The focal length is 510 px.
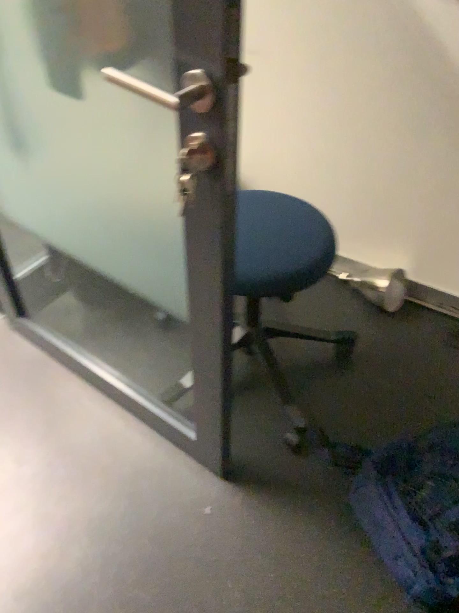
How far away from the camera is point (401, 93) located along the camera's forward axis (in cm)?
150

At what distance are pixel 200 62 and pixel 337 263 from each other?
4.39 ft

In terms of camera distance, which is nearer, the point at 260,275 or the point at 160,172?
the point at 160,172

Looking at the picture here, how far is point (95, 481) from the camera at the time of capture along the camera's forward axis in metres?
1.36

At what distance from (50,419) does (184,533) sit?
53cm

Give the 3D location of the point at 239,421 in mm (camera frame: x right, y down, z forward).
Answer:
(31, 357, 1506)

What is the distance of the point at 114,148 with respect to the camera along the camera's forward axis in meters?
0.94

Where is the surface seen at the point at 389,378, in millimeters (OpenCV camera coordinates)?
(510, 248, 1619)

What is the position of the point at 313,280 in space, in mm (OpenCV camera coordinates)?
(202, -47, 1220)

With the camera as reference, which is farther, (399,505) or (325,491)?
(325,491)

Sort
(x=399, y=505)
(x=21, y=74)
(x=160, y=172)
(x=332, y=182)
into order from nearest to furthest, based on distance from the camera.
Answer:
1. (x=160, y=172)
2. (x=21, y=74)
3. (x=399, y=505)
4. (x=332, y=182)

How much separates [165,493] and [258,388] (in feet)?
1.44

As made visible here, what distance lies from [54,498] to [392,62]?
1.52 m

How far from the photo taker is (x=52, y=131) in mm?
1050

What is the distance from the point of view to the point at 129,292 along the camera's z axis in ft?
6.03

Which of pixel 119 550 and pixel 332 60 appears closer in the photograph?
pixel 119 550

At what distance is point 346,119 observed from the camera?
1646 mm

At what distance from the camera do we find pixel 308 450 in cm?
143

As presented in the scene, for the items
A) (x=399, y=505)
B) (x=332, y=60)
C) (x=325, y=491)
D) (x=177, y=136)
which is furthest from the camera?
(x=332, y=60)

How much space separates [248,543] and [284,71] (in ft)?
4.63

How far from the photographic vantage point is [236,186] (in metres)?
0.85

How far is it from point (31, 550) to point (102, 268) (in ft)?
2.29

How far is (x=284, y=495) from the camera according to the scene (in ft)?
4.38
